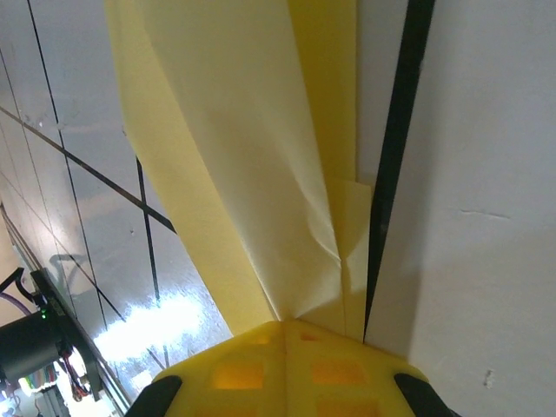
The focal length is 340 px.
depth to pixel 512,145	1.8 inches
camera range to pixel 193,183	4.0 inches
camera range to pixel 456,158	2.0 inches
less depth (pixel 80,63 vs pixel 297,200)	pixel 297,200
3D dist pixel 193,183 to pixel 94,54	3.0 inches
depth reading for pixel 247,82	2.8 inches
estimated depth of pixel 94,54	5.2 inches
